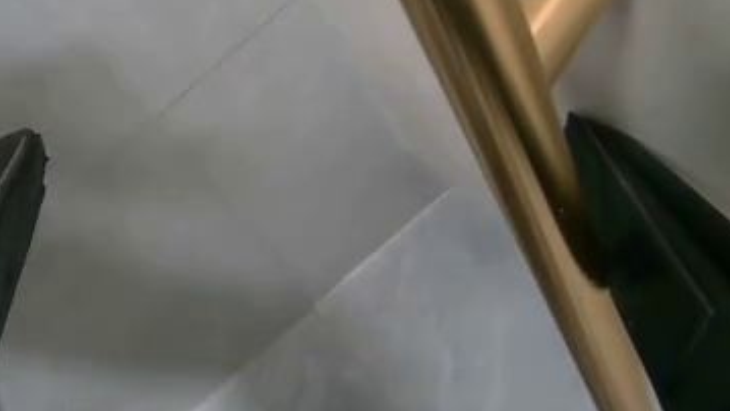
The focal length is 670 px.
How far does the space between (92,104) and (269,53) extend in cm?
17.9

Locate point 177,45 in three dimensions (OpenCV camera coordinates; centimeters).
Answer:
(-17.5, -15.0, 59.5)

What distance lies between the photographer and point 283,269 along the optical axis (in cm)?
84.7

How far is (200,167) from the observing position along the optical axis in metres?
0.69

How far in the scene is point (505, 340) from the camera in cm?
80.9

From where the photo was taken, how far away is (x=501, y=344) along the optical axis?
80.9cm

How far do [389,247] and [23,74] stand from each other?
526mm

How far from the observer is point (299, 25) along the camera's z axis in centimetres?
64.1

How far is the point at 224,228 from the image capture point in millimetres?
761

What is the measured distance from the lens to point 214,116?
2.162 ft

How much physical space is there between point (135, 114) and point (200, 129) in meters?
0.07

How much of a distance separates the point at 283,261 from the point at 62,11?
422mm

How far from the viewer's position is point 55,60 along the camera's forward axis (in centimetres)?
54.9

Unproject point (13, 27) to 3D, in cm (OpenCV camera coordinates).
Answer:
(-29.7, -15.1, 51.4)

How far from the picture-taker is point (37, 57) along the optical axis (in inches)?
21.24

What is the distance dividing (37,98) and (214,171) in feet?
0.67

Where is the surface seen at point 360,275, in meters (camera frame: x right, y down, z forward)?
(-0.009, 0.095, 0.926)
